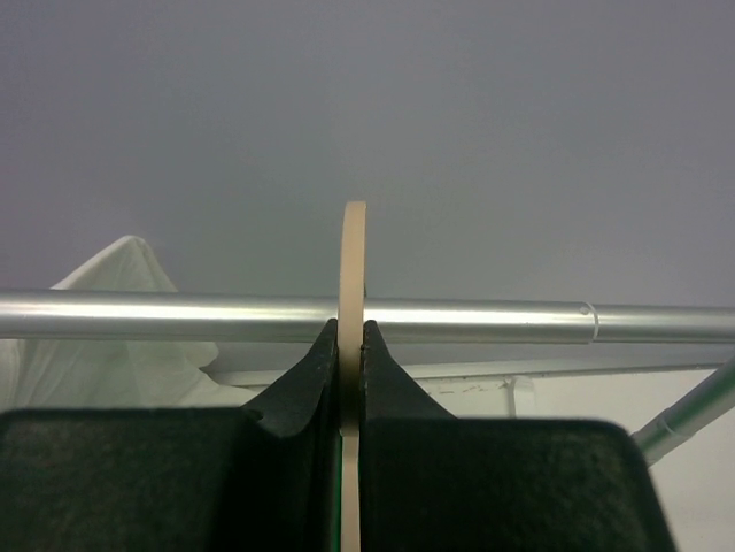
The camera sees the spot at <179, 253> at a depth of 0.450m.
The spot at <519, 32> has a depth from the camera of 0.316m.
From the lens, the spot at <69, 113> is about 0.327m away.
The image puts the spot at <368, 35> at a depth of 0.306m.
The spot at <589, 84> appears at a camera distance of 0.352m.
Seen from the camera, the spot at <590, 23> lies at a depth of 0.316m.
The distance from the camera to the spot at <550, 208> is 0.454m.
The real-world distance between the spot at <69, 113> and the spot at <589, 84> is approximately 0.399m.
